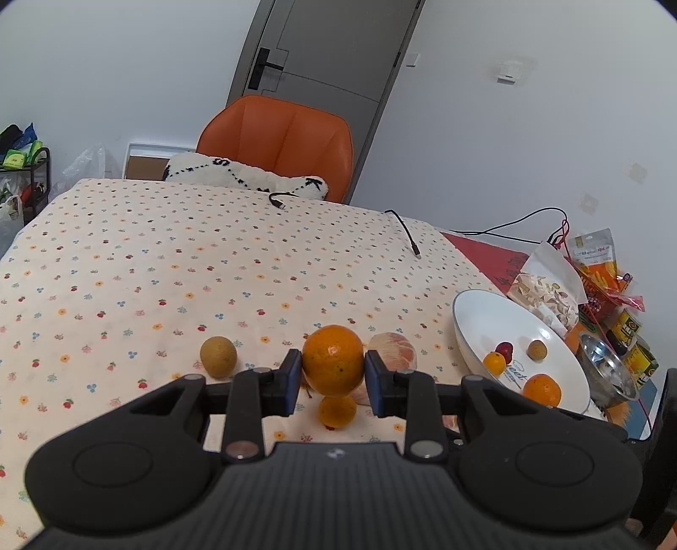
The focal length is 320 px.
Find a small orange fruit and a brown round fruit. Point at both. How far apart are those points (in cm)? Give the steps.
Small orange fruit: pixel (337, 411), depth: about 19.3 cm
Brown round fruit: pixel (218, 356), depth: about 19.2 cm
Difference across the image: about 8.6 cm
Depth difference = 19.3 - 19.2 = 0.1 cm
Distance = sqrt(difference across the image^2 + depth difference^2) = sqrt(8.6^2 + 0.1^2) = 8.6 cm
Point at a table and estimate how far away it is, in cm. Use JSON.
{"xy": [169, 262], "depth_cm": 28.8}
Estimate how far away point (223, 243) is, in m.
0.351
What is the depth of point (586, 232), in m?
0.718
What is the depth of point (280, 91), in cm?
143.8
